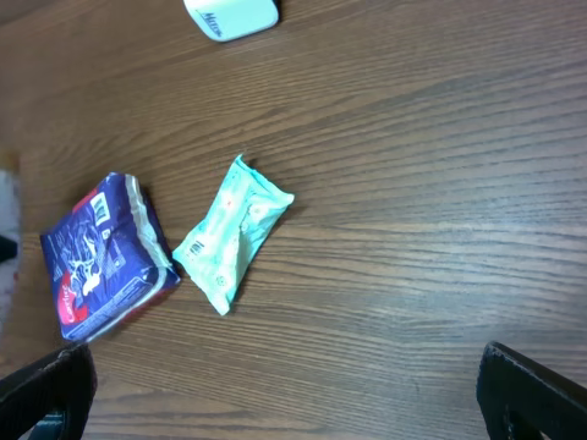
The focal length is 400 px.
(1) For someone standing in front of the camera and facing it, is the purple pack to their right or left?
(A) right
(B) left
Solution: A
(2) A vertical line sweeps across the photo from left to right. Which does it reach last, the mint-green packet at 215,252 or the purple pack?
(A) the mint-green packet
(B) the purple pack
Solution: A
